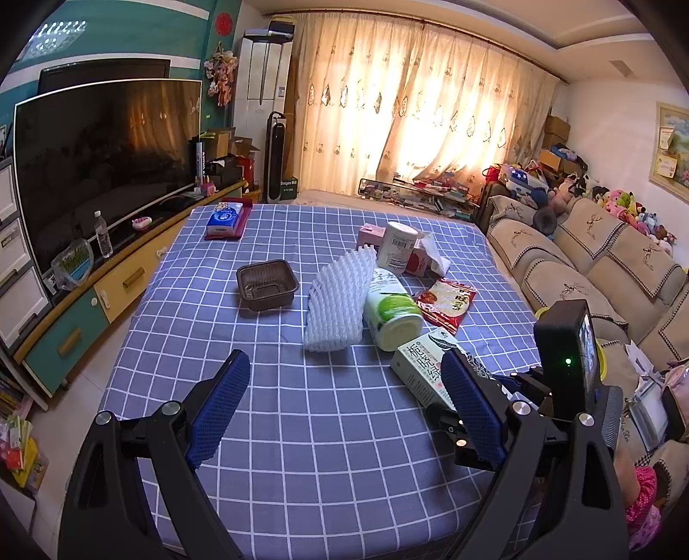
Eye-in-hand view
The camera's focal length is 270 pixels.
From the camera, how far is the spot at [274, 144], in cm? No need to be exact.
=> 214 cm.
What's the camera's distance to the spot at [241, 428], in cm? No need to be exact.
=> 19 cm.
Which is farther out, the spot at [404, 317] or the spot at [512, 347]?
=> The spot at [512, 347].
